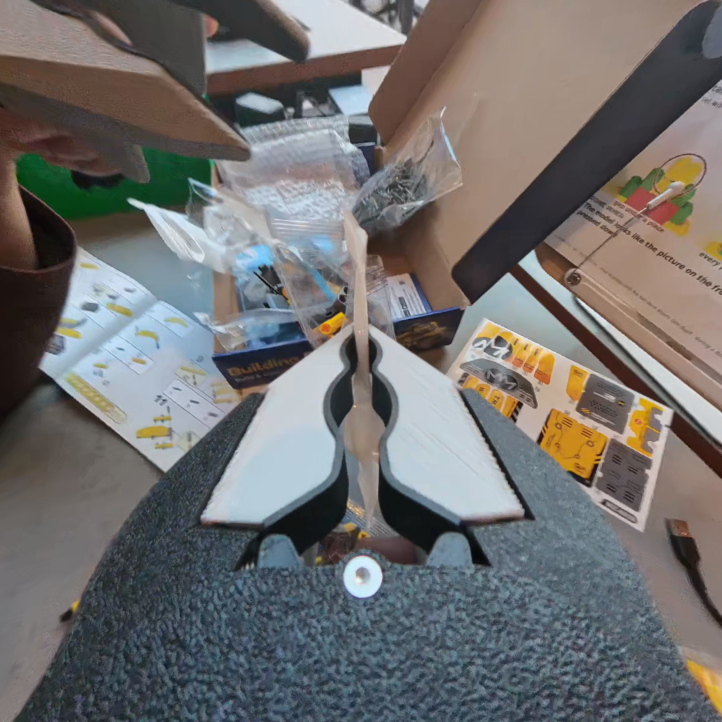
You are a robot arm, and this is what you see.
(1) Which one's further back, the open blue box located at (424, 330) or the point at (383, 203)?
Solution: the point at (383, 203)
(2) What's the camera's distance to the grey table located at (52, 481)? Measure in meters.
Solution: approximately 0.289 metres
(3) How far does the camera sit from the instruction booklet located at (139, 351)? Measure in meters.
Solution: approximately 0.349 metres
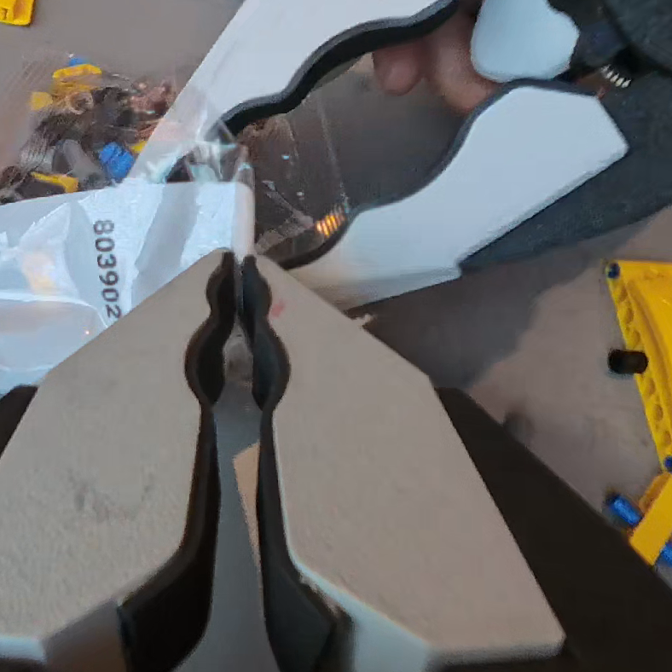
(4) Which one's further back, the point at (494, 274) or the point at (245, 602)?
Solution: the point at (494, 274)
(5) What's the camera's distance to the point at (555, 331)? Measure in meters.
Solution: approximately 0.230 metres
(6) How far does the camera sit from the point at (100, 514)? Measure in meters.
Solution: approximately 0.074 metres
